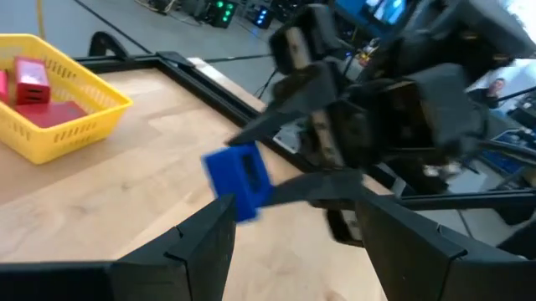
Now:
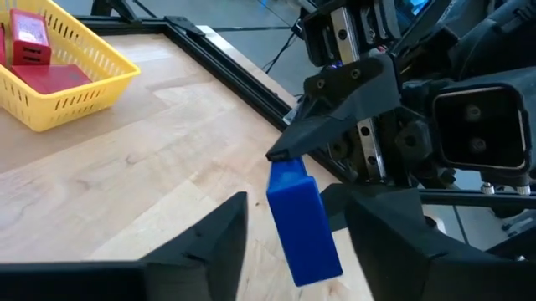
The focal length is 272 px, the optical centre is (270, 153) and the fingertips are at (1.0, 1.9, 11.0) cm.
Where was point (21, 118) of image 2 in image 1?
[22, 152]
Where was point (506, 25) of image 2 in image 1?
[440, 33]
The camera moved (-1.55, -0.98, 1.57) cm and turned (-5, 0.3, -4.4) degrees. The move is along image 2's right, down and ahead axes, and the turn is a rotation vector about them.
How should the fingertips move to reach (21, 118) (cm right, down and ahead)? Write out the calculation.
In image 1: (22, 152)
Lens distortion: small
With the camera's turn undone = (22, 152) rotated by (5, -0.3, 4.4) degrees = (19, 109)
Shift in y = 109 − 118 = -9 px, too small to triangulate
Depth ≈ 23.5 cm
Right of the camera ≈ -21.8 cm
Down from the camera ≈ -3.1 cm
Offset = (right, down, depth) − fingertips = (-21.8, -3.1, 23.5) − (1.0, 1.9, 11.0) = (-22.8, -5.0, 12.5) cm
Between the fingers? no
